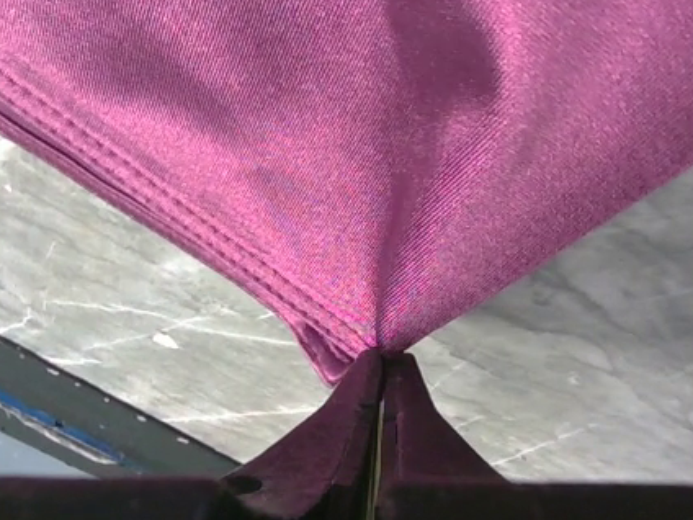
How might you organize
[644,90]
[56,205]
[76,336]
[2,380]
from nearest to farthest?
1. [644,90]
2. [56,205]
3. [76,336]
4. [2,380]

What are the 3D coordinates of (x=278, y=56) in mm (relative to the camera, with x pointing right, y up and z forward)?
(-12, 36, 117)

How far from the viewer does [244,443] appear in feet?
0.907

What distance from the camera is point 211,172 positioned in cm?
14.3

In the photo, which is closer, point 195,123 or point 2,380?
point 195,123

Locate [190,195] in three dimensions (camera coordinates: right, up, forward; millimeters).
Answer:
(-35, 15, 152)

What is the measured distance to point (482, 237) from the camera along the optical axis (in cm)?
12.3

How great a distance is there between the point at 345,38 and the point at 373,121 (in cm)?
1.6

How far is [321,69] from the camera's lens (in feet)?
0.382

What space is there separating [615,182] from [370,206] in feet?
0.158

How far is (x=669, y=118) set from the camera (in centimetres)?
9.8

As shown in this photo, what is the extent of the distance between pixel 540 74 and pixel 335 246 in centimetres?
6.0

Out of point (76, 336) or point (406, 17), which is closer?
point (406, 17)

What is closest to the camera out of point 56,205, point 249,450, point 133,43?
point 133,43

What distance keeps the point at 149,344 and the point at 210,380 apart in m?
0.025

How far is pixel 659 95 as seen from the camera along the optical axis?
96 mm

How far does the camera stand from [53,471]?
393 millimetres

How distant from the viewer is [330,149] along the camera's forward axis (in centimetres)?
12.7

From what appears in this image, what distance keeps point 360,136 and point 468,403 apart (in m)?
0.103

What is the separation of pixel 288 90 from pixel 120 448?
0.261 metres

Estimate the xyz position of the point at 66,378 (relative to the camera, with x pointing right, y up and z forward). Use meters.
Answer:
(-0.119, -0.051, 0.285)

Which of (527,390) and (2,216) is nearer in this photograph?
(527,390)

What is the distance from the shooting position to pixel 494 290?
132 millimetres
